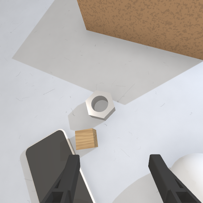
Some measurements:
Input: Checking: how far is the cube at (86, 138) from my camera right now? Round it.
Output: 0.16 metres
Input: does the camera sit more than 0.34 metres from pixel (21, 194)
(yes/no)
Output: No
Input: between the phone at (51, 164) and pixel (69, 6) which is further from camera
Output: Pixel (69, 6)
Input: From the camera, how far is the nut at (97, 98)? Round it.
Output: 0.19 metres
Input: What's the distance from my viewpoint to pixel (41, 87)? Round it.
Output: 0.23 metres
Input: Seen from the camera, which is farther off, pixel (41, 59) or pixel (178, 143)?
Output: Pixel (41, 59)
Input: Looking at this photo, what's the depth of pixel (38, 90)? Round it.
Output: 0.23 metres
